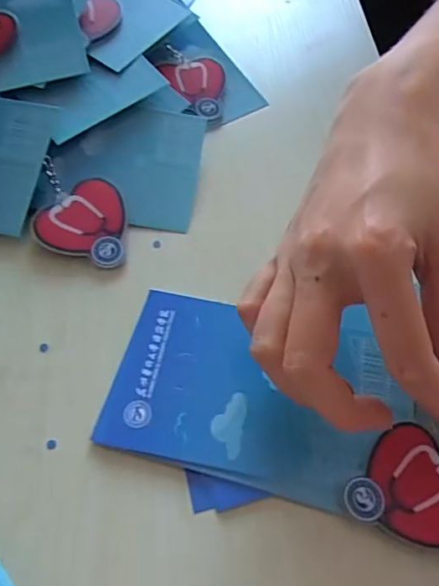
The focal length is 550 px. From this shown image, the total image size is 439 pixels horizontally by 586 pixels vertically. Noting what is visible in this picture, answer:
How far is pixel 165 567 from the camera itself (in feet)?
0.742

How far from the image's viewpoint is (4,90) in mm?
322

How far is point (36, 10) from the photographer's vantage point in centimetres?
34.4

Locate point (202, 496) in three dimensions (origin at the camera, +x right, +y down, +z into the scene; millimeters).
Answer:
(-7, 85, 238)

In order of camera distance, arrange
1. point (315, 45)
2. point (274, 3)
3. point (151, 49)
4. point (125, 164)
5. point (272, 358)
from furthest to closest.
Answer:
point (315, 45) > point (274, 3) > point (151, 49) > point (125, 164) > point (272, 358)

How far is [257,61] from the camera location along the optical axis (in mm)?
761

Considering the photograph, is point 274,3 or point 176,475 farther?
point 274,3

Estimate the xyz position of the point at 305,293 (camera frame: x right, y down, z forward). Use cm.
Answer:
(3.3, 0.0, 21.3)

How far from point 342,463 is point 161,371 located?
0.296 ft

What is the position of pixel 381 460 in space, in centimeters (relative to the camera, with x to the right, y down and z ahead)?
(7.0, 7.2, 24.1)

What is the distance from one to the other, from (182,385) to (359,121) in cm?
14.5

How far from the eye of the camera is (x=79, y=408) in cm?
25.5

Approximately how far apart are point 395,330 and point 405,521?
0.278ft

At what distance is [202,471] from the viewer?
0.240m

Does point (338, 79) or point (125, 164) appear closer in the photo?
point (125, 164)

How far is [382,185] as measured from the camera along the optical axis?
212 millimetres

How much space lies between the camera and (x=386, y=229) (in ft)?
0.660

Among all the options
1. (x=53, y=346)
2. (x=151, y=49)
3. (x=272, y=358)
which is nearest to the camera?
(x=272, y=358)

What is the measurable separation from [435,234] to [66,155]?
21.1 cm

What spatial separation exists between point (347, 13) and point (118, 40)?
49.8 cm

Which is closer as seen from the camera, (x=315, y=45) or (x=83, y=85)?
(x=83, y=85)

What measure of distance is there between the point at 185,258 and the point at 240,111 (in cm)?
12.4

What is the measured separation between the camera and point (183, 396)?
255 mm
